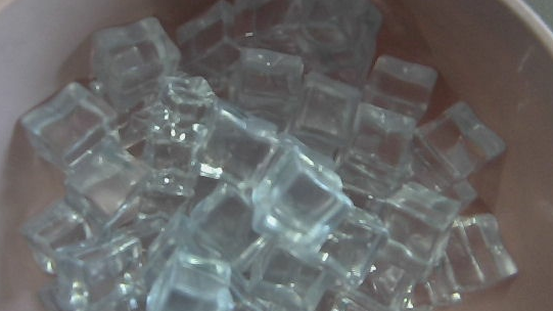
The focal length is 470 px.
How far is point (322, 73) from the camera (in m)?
0.160
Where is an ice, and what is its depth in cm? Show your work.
Position in the image: (74, 120)
Edges: (36, 149), (101, 100)
Size in the image = sqrt((101 - 36)**2 + (149 - 100)**2) = 81 px
Real size ~ 2.8 cm
Distance from the camera = focal length * real size / size in the image = 470 * 2.8 / 81 = 16.2 cm
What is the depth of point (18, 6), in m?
0.114
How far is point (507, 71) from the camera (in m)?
0.138
